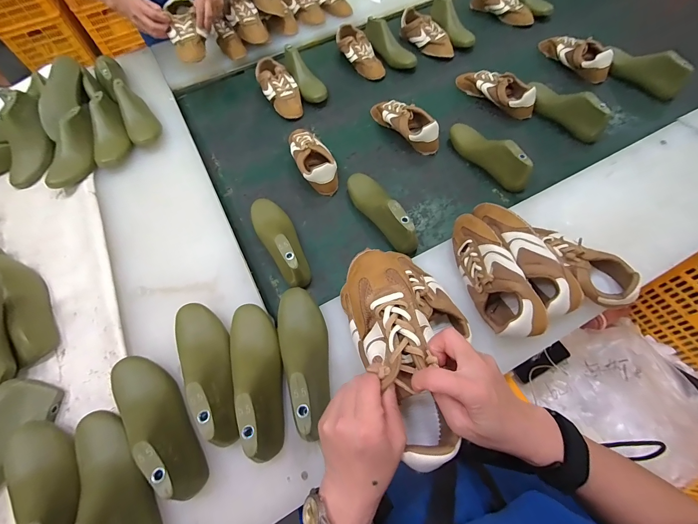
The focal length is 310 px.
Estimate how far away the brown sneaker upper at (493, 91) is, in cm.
83.0
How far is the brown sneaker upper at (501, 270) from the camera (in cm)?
51.2
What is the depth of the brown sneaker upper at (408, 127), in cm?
79.0
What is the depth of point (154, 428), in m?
0.408
